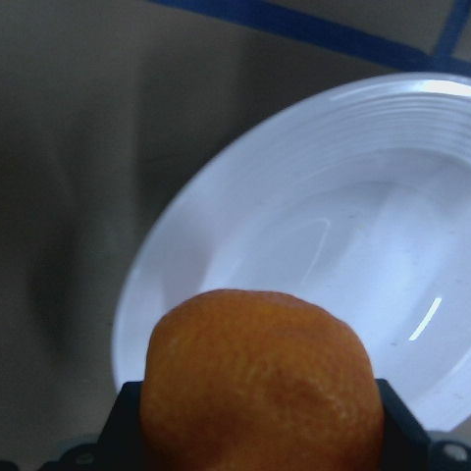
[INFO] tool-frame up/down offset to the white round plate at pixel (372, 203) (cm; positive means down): -7
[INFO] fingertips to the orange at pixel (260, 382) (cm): 5
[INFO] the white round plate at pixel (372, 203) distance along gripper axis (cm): 6
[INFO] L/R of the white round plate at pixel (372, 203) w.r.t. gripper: right
